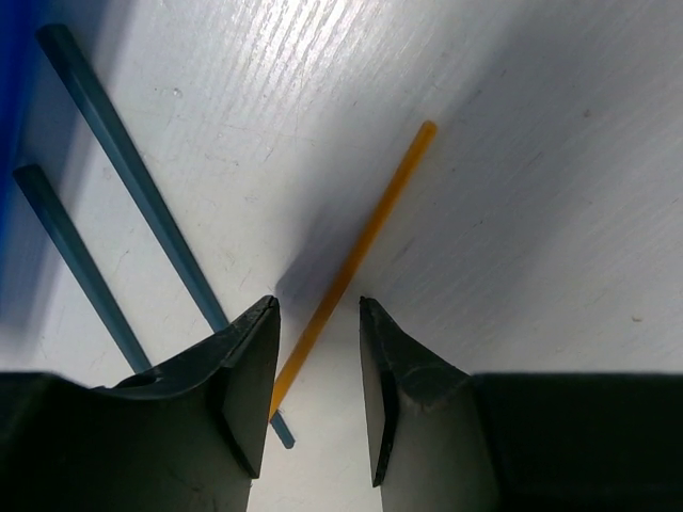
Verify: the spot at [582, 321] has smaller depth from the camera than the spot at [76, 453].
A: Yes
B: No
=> B
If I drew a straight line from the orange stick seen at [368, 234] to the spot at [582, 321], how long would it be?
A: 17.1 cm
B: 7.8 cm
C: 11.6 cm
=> B
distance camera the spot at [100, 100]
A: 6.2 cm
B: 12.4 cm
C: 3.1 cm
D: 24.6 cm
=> B
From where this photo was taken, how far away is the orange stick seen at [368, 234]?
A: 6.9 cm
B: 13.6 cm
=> B
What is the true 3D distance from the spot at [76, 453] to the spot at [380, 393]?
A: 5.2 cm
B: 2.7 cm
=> A
